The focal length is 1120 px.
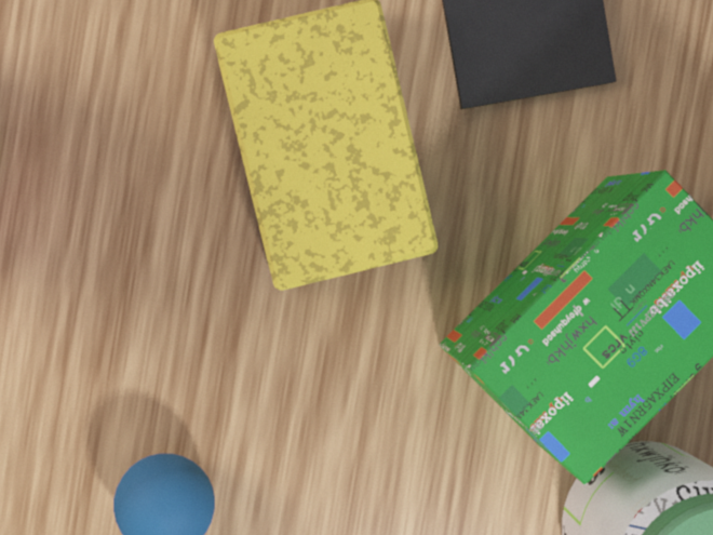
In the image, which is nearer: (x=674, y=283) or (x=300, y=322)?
(x=674, y=283)

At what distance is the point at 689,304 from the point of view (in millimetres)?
431

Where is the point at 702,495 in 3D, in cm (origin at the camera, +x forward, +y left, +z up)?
(42.2, -13.0, -8.6)

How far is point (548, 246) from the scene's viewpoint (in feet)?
1.583

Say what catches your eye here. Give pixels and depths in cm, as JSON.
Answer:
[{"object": "sponge", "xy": [326, 143], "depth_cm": 45.6}, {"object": "ball", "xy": [164, 499], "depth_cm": 45.3}, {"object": "box", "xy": [609, 318], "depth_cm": 42.8}]

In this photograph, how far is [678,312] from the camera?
43.0 cm

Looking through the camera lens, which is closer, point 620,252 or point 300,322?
point 620,252

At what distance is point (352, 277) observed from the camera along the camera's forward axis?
0.497m

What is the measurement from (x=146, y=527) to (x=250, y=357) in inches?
3.43

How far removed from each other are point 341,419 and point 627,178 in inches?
6.39

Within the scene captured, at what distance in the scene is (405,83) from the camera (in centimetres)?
49.5

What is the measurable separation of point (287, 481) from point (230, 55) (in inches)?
7.43

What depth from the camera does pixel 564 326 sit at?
427 millimetres

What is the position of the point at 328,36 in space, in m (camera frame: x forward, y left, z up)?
(0.454, 0.011, 0.094)

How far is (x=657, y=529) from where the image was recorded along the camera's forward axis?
1.359 ft

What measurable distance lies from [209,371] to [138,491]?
64 mm

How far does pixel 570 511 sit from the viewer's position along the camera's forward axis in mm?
492

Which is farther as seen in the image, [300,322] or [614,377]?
[300,322]
